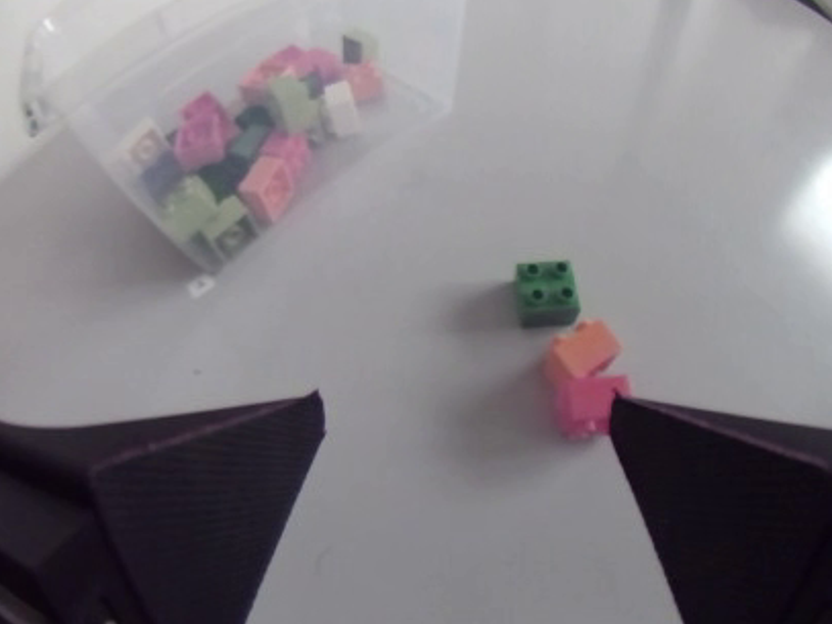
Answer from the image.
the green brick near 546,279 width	3 cm
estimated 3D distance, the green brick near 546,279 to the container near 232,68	20 cm
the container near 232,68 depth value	18 cm
